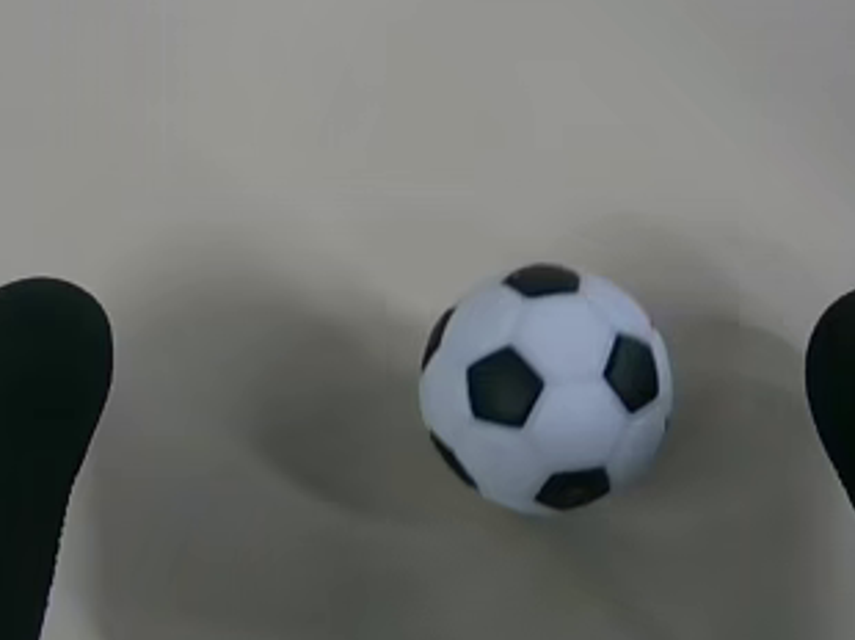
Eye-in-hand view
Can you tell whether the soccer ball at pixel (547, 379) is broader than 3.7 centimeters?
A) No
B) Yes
A
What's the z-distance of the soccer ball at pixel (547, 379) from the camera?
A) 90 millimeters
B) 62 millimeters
A
